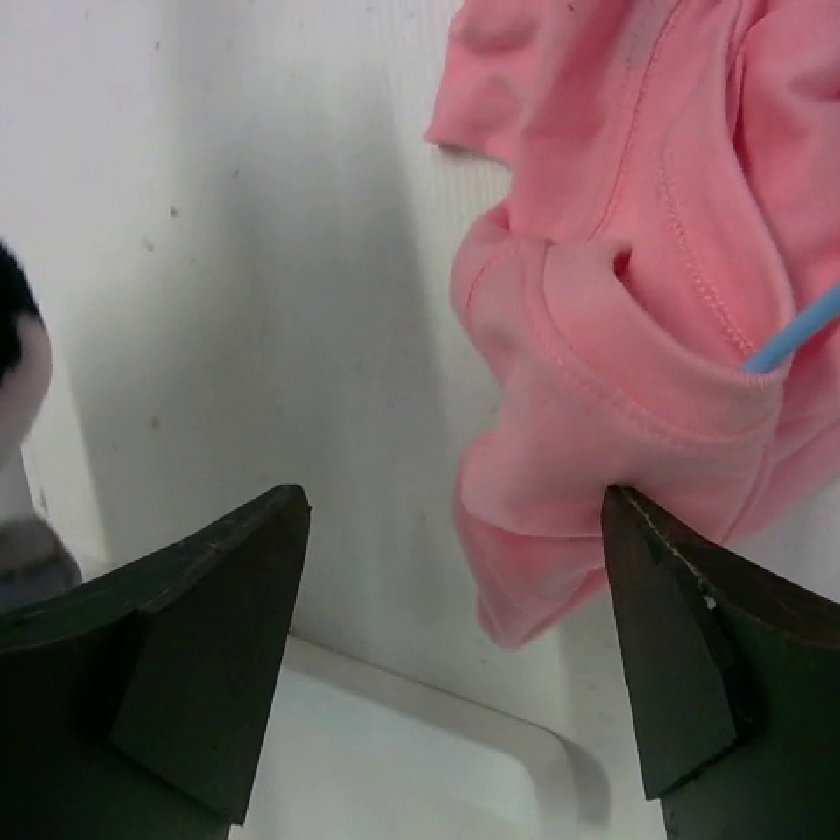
[INFO] the t-shirt at (648, 263) depth value: 14.7 cm
[INFO] sideways move to the t-shirt at (648, 263): right by 4.3 cm
